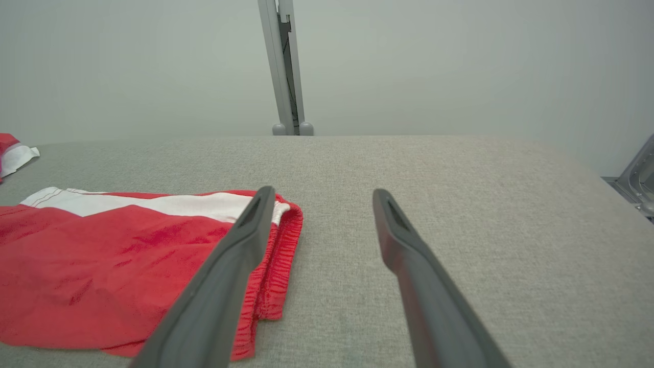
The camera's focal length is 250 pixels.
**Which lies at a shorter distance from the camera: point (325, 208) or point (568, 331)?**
point (568, 331)

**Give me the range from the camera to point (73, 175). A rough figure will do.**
0.34 m

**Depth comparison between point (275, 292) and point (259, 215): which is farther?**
point (275, 292)

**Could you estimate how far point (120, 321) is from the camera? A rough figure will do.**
0.16 m

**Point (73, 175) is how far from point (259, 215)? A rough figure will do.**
0.42 m

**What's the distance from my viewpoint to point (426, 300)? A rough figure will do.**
0.06 m

